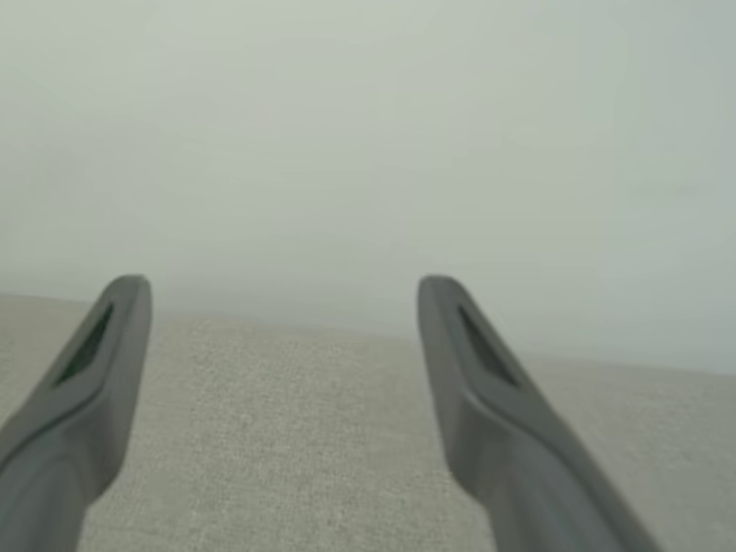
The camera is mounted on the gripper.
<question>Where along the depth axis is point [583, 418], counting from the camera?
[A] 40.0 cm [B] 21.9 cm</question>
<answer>A</answer>
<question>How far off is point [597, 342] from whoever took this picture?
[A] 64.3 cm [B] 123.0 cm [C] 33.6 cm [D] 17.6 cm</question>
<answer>A</answer>
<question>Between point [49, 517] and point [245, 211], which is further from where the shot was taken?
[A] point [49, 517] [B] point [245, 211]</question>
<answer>B</answer>
